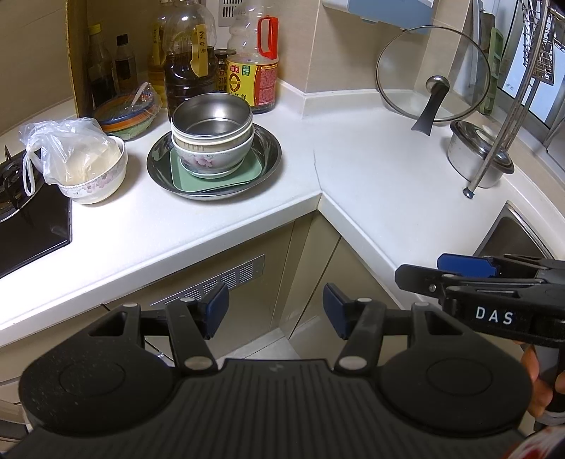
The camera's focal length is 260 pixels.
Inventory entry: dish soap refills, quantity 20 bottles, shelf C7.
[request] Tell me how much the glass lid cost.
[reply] I can't tell the glass lid's price from a photo.
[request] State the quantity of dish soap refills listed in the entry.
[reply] 20 bottles
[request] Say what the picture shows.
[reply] The picture shows a kitchen corner with bowls, bottles and cookware on a white counter, seen from above a black gripper.
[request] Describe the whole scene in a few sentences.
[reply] A white L-shaped kitchen counter holds a stack of bowls on a round dark tray, with bottles of dark liquid behind it and a bowl with a plastic bag to the left. A glass lid leans near the wall on the right, close to a small lidded metal pot and the edge of a sink. Black gripper parts fill the bottom of the view, and a person's fingers show at the right edge.
[request] Which one is more in the foreground, point (91, 221) or point (439, 127)?
[reply] The nearer one is point (91, 221).
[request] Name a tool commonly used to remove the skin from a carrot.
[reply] A vegetable peeler
